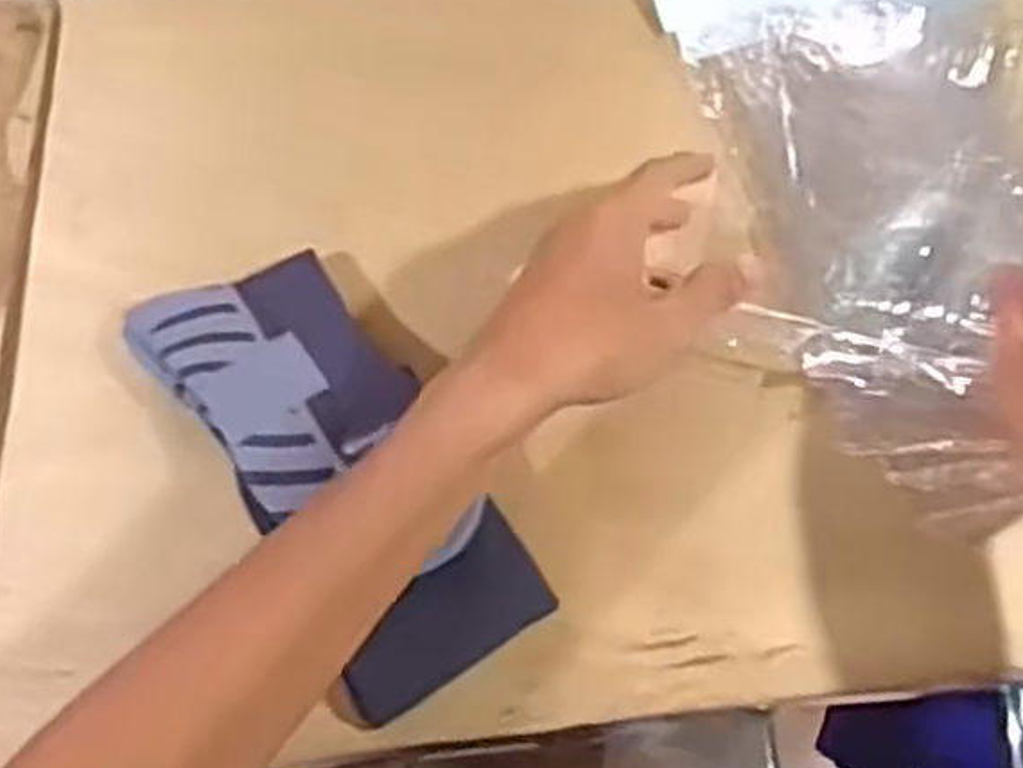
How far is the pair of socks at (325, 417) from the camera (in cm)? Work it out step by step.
Edges: (217, 284), (452, 684)
Real size: about 20.4 cm
Apparent size = sqrt((452 - 217)^2 + (684 - 284)^2) = 464 px
Focal length: about 1180 px
Depth = focal length * real size / apparent size = 1180 * 20.4 / 464 = 51.9 cm
